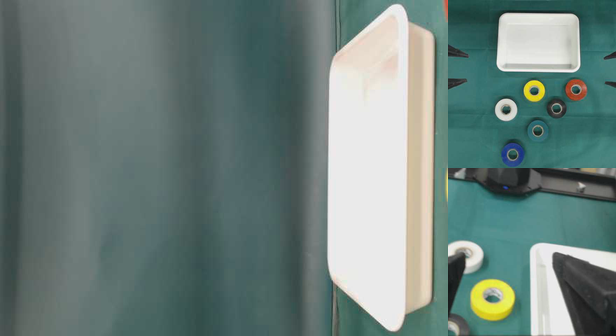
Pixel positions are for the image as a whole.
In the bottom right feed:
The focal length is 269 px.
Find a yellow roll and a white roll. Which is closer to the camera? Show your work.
Yellow roll: pixel (492, 309), depth ≈ 43.7 cm
White roll: pixel (473, 263), depth ≈ 49.8 cm
Compare the depths: 43.7 < 49.8
Answer: yellow roll
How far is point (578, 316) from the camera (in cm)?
12.1
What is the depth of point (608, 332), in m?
0.090
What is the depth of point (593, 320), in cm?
11.9
